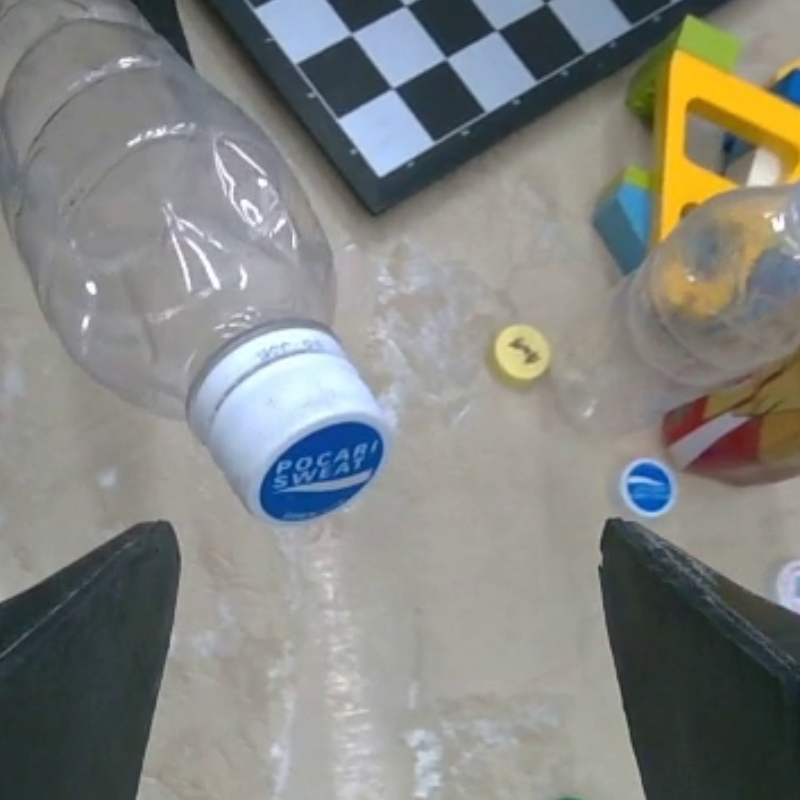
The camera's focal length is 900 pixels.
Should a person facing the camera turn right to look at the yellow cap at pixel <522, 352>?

no

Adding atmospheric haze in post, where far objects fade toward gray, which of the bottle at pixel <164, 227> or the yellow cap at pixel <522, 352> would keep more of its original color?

the bottle

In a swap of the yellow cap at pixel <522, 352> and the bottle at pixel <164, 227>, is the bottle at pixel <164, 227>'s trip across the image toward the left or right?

right

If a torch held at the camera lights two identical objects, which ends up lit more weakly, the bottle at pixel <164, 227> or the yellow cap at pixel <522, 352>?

the yellow cap

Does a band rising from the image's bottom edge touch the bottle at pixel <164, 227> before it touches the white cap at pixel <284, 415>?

no

